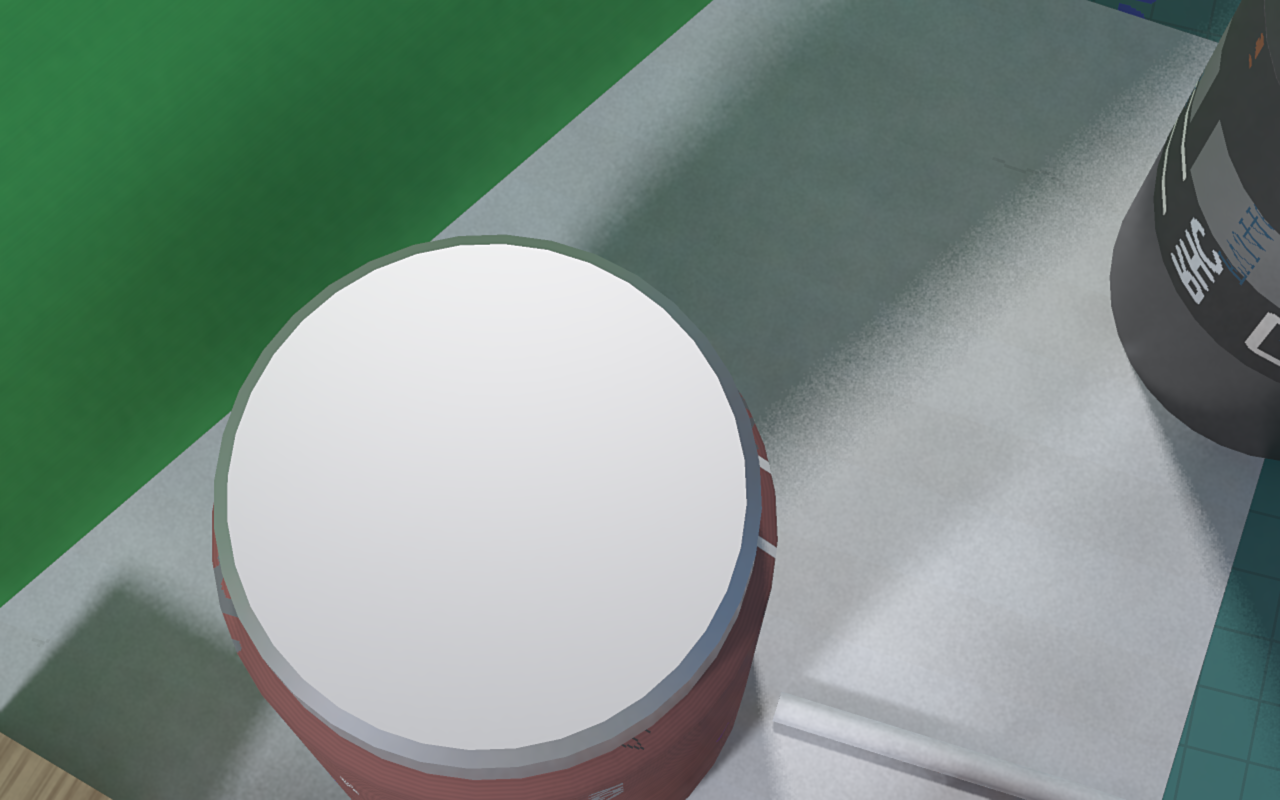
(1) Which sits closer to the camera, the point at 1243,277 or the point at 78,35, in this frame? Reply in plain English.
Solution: The point at 78,35 is closest.
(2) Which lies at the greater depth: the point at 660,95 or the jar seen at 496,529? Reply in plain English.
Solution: the point at 660,95
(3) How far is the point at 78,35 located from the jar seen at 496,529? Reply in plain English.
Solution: Straight line: 0.08 metres.
